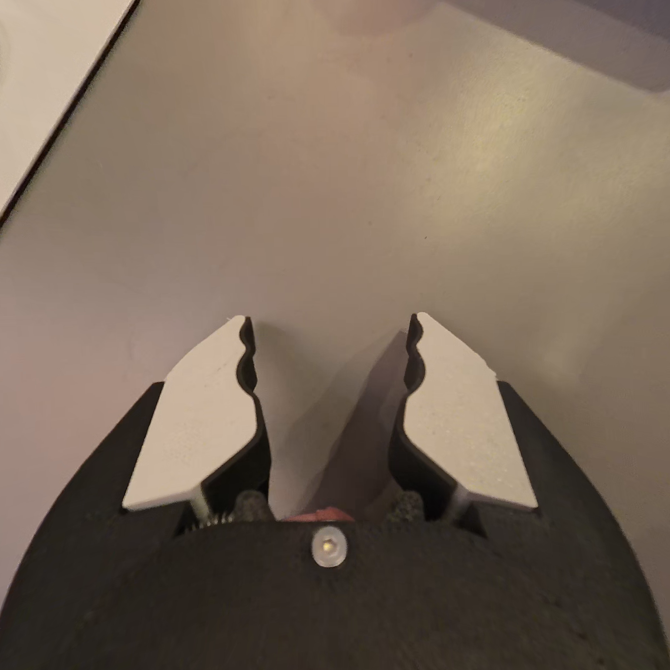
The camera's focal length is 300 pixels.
<question>Looking at this photo, what's the depth of pixel (434,418)? (Unit: cm)</question>
<answer>8 centimeters.</answer>
<question>which is nearer, pixel (176,396) or pixel (134,12)</question>
<answer>Pixel (176,396).</answer>
<question>Determine the distance from pixel (134,12) to pixel (653,566). (Unit: cm)</question>
<answer>39 centimeters.</answer>
<question>Between pixel (403,289) and pixel (176,396), what's the distance? (Unit: cm)</question>
<answer>11 centimeters.</answer>
<question>Estimate the distance that separates pixel (26,30) and pixel (434,418). (Unit: cm)</question>
<answer>29 centimeters.</answer>
